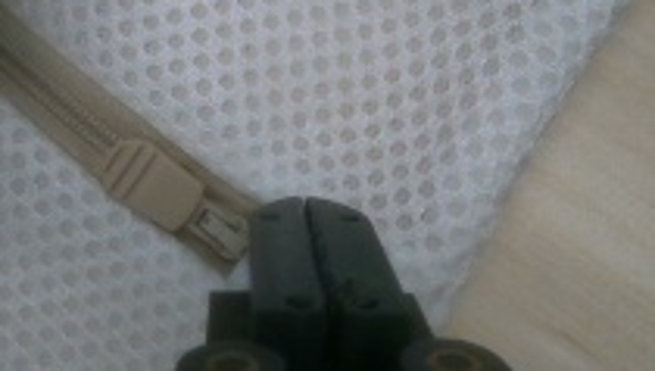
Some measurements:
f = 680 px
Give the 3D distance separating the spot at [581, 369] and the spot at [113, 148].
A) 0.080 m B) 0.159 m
A
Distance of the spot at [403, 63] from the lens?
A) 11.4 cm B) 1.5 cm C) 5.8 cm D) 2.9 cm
A
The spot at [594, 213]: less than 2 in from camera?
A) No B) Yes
A
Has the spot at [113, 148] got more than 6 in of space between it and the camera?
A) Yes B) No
B
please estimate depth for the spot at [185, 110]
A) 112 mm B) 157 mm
A
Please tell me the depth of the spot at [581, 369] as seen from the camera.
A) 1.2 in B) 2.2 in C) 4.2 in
C
